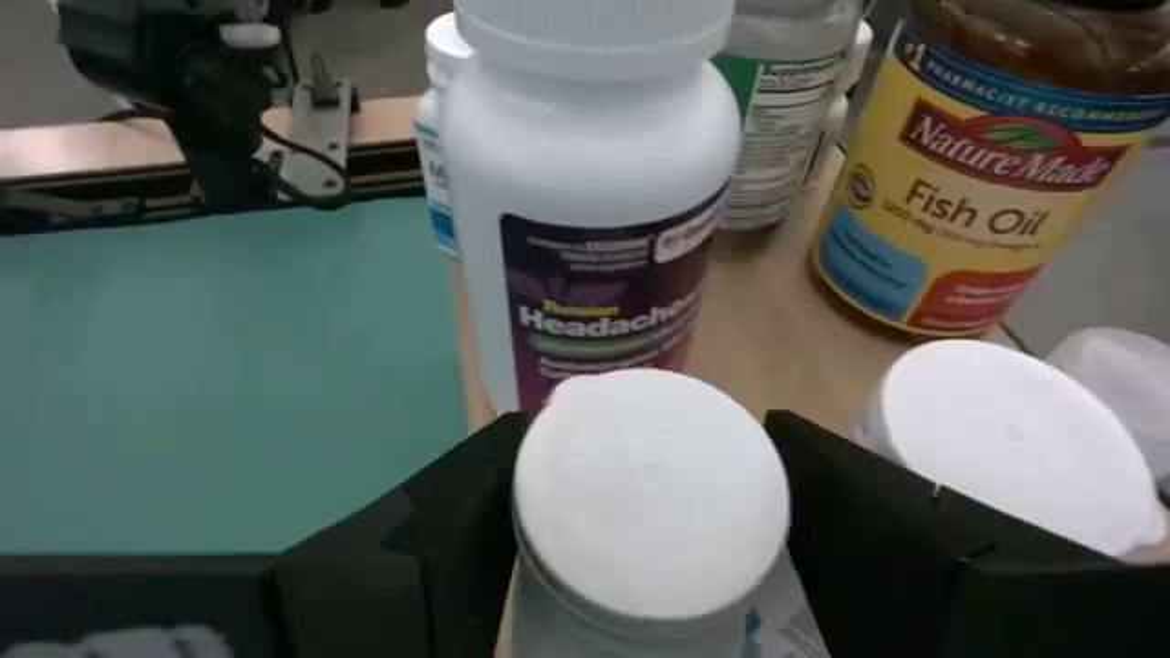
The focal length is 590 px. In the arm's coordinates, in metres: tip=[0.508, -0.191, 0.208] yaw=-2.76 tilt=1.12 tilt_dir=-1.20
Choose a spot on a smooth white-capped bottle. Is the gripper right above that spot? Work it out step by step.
Smooth white-capped bottle: pixel (649, 479)
Where the gripper would land: (645, 432)
Error right in the picture ≈ -0.002 m
Error up in the picture ≈ -0.019 m
Picture right, in the arm's axes = (cos(yaw), sin(yaw)) = (cos(-2.76), sin(-2.76)) = (-0.928, -0.372)
Picture up, in the arm's axes = (-sin(yaw), cos(yaw)) = (0.372, -0.928)
Move = error right × picture right + error up × picture up = -0.002 × (-0.928, -0.372) + (-0.019) × (0.372, -0.928) = (-0.005, 0.018) m
New position = tip + move = (0.508, -0.191) + (-0.005, 0.018) = (0.503, -0.173) m
Distance to move = √((-0.005)² + 0.018²) = 0.019 m
Lined up (within 0.02 m)? 0.019 < 0.02, so yes
